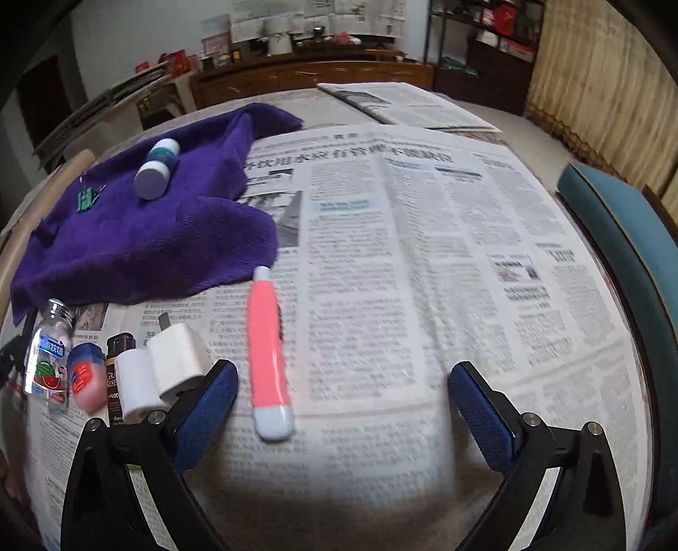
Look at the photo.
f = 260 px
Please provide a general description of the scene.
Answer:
A table covered with printed newspaper pages stands in a furnished room, with several small items gathered on its left side. A dark gripper with two blue-padded jaws is visible in the foreground. Wooden furniture, shelving and a beige curtain can be seen in the background.
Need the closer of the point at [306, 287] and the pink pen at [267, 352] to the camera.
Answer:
pink pen at [267, 352]
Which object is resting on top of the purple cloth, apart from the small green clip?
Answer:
A white bottle with a blue-green label.
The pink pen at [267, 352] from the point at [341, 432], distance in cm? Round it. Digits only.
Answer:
5
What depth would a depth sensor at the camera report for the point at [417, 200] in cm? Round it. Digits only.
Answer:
18
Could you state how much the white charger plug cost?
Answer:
The price cannot be determined from the photo.
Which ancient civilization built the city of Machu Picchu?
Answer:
The Inca civilization.
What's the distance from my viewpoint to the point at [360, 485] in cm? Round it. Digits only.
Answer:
9
